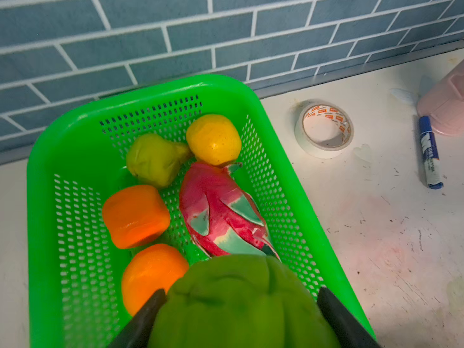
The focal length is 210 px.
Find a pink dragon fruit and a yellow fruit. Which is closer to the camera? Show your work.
Pink dragon fruit: pixel (226, 225), depth ≈ 22.8 cm
Yellow fruit: pixel (213, 138), depth ≈ 27.4 cm
Comparison: 22.8 < 27.4
Closer to the camera: pink dragon fruit
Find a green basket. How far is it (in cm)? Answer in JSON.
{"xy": [78, 172], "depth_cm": 26.5}
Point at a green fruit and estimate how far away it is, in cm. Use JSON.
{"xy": [156, 156], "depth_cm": 27.2}
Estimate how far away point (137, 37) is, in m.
0.27
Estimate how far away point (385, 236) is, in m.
0.32
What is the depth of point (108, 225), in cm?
23.4
